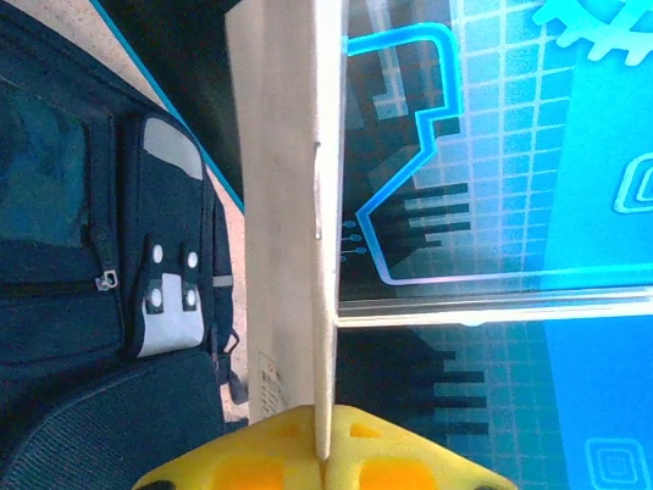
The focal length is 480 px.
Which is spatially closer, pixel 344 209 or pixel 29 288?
pixel 29 288

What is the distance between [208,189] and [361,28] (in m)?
0.208

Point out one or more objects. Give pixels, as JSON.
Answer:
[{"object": "notebook", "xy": [325, 151]}]

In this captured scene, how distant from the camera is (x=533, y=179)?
0.598m

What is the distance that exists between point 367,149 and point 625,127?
10.99 inches

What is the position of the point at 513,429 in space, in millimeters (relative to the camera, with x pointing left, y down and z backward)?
(-299, 296, -752)

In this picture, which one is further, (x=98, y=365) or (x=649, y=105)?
(x=649, y=105)

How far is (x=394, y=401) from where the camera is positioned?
826 mm

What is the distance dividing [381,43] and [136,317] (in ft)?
1.086

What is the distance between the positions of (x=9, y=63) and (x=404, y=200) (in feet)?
1.628

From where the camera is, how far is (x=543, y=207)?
0.641 meters

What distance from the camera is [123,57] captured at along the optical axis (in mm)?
435

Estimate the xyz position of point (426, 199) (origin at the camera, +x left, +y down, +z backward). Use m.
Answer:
(-0.135, -0.061, -0.646)

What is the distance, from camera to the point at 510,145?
554mm

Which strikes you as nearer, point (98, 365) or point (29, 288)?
point (29, 288)

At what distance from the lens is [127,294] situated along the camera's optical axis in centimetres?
31.8

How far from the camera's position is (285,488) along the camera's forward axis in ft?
0.210

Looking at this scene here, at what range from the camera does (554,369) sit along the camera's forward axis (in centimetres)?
78.2
